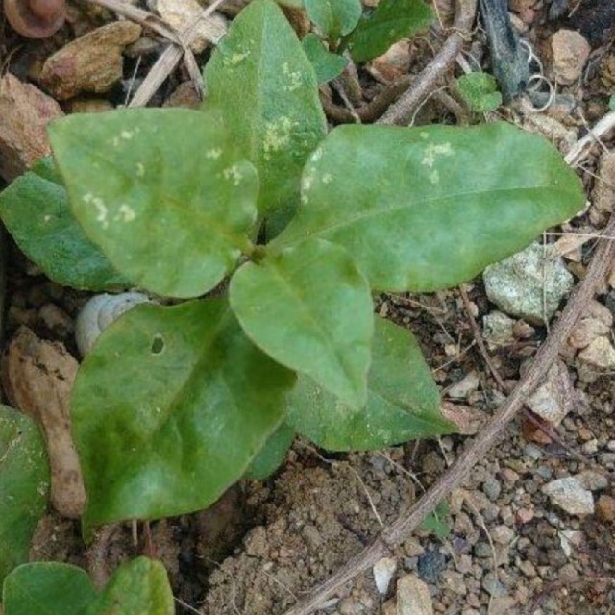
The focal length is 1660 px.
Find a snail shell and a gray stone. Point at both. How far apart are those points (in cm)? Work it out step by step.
Snail shell: at (103, 316), depth ≈ 38.1 cm
Gray stone: at (529, 283), depth ≈ 40.9 cm
Gap in the image plane ≈ 10.2 cm
Depth gap = 40.9 - 38.1 = 2.8 cm
Straight-line distance = sqrt(gap in the image plane^2 + depth gap^2) = sqrt(10.2^2 + 2.8^2) = 10.6 cm
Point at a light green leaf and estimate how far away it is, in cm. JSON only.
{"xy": [430, 201], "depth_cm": 31.9}
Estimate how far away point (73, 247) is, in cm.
34.8
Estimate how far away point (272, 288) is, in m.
0.305
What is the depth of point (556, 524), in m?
0.396
